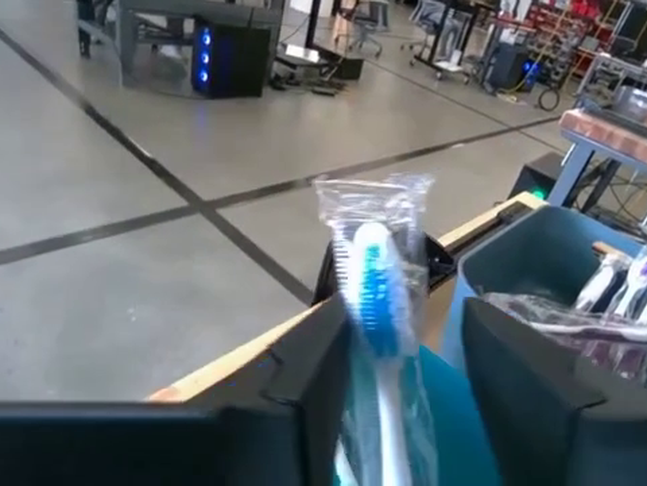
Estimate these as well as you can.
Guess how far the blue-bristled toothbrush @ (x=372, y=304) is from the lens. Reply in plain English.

In this image, the depth of the blue-bristled toothbrush @ (x=372, y=304) is roughly 9.7 centimeters.

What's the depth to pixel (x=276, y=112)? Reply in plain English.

Seen from the camera, pixel (x=276, y=112) lies at a depth of 310.8 centimeters.

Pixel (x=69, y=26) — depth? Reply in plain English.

Along the camera's viewing axis, pixel (x=69, y=26) is 363.1 centimeters out.

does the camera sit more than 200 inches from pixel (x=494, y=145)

No

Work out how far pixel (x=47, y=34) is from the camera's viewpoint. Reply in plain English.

From the viewpoint of this photo, pixel (x=47, y=34) is 336.3 centimeters away.

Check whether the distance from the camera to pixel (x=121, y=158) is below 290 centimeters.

Yes

